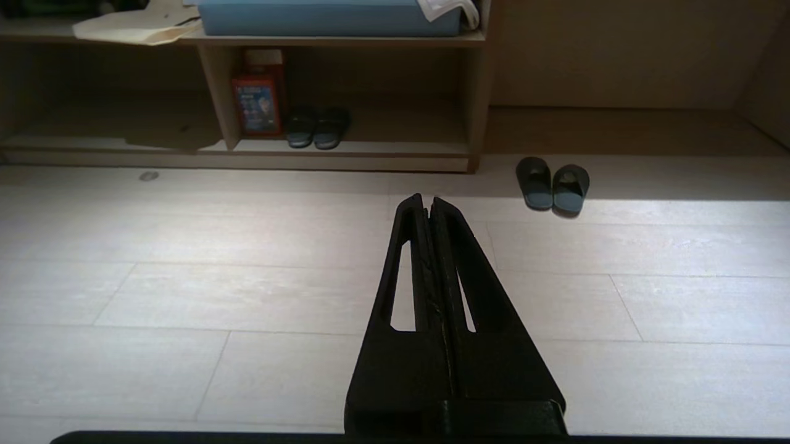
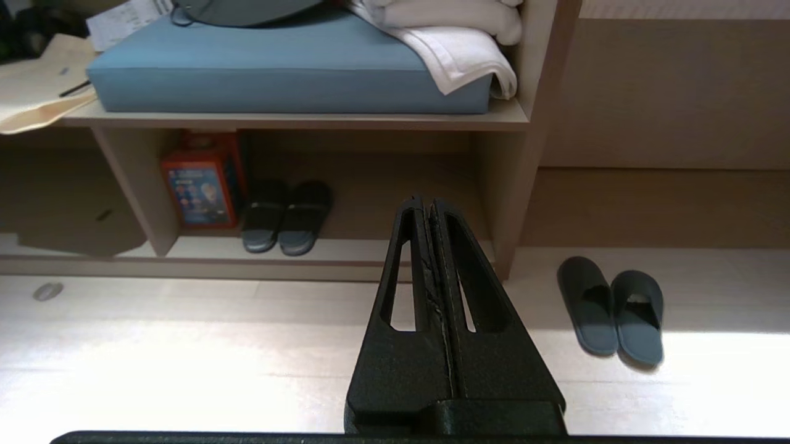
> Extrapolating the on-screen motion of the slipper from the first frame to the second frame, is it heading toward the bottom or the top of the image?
the bottom
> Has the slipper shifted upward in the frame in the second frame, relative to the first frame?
no
